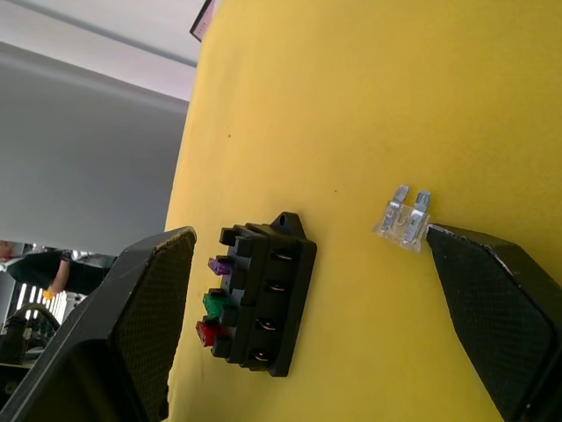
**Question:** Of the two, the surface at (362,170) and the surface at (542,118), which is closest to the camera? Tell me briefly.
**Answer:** The surface at (542,118), I think.

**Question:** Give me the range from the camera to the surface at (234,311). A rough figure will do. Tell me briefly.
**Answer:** 15 centimetres or so.

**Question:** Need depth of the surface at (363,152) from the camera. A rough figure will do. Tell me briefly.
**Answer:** Looks like 14 centimetres.

